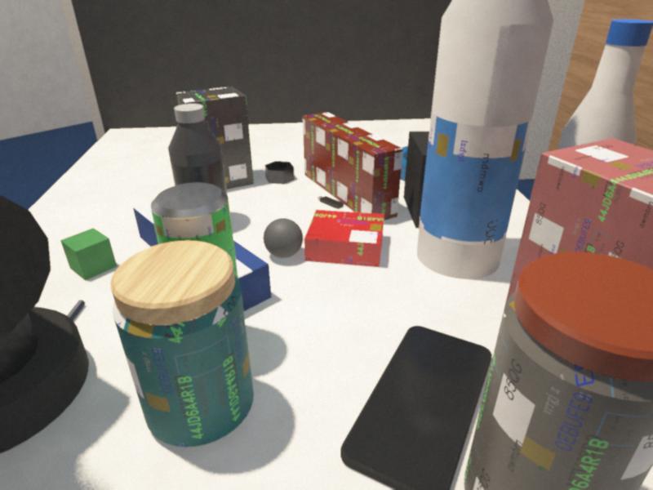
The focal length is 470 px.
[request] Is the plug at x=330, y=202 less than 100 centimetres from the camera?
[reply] Yep
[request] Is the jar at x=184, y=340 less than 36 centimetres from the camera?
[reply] Yep
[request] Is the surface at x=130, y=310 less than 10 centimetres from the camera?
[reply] Nope
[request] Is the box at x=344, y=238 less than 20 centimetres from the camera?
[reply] Nope
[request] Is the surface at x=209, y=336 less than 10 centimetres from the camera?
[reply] Nope
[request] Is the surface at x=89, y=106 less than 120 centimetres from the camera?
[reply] Nope
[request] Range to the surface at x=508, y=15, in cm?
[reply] 35.0 centimetres
